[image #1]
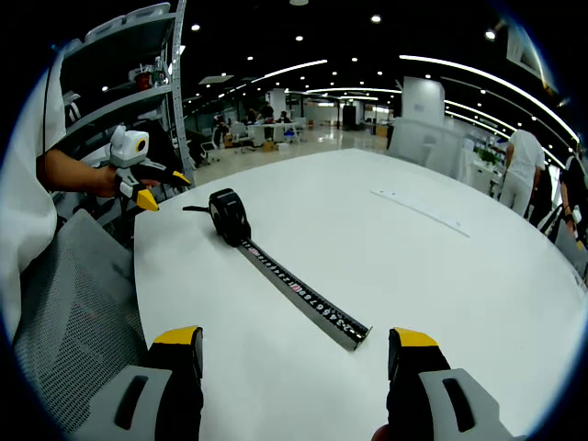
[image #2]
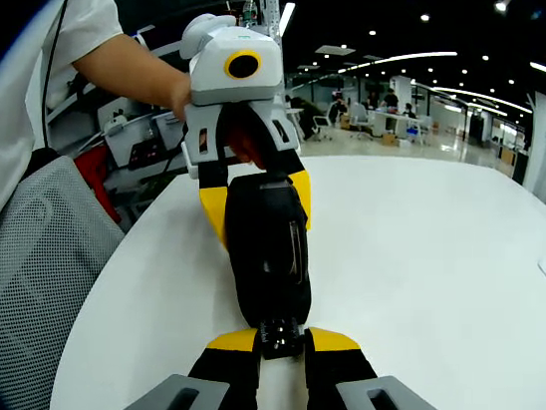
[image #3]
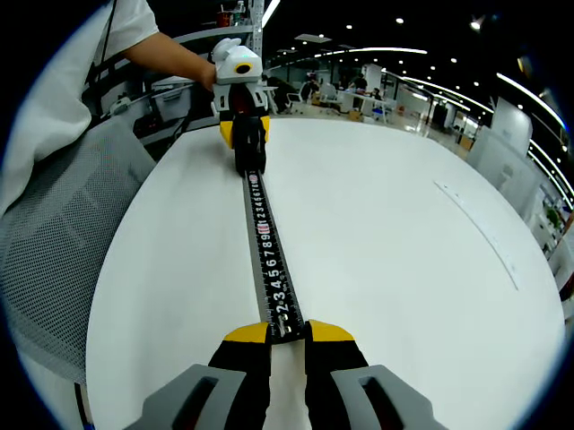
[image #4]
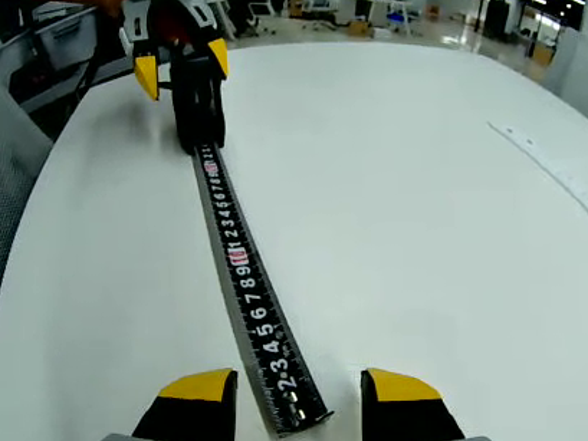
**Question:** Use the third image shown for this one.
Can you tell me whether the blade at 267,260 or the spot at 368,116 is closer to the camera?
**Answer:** the blade at 267,260

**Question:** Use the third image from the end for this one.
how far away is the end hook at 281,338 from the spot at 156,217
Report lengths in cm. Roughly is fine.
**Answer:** roughly 28cm

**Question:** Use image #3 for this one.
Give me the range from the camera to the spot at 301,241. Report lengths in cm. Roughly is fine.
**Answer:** roughly 18cm

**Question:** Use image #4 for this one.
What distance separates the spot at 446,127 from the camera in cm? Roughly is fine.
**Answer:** roughly 32cm

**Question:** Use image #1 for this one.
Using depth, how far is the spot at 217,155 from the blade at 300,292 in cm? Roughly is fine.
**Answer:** roughly 486cm

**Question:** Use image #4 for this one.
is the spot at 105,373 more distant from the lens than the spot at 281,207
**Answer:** no

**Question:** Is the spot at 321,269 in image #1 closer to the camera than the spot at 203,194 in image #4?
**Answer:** no

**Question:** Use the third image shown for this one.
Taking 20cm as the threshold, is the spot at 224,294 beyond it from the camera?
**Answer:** no

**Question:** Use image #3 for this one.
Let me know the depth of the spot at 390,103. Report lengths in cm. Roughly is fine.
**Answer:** roughly 400cm

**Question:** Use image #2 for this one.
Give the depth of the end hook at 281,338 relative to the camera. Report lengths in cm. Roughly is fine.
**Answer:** roughly 10cm

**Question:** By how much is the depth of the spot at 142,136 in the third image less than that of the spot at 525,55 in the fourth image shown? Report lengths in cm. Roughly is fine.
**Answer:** 276cm

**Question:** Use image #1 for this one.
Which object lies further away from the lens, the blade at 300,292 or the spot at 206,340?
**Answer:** the blade at 300,292

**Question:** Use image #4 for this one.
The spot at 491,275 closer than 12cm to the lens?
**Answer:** no

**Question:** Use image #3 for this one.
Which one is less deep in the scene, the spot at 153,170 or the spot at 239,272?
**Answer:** the spot at 239,272

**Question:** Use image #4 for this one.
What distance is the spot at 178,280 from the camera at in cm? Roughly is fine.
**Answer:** roughly 18cm

